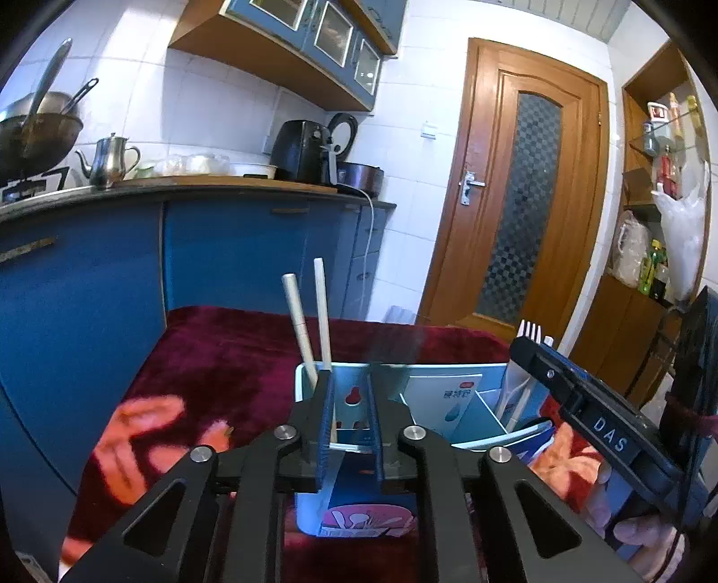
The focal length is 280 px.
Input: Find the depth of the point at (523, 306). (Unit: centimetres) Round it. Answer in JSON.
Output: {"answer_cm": 128}
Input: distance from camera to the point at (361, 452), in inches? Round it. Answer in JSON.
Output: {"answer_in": 4}
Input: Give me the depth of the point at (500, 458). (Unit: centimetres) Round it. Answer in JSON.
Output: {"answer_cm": 6}
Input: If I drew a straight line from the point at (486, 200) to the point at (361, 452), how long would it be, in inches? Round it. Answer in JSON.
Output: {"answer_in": 56}
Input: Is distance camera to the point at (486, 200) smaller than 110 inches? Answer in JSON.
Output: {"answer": true}
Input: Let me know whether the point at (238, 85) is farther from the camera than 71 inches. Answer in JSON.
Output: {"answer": false}
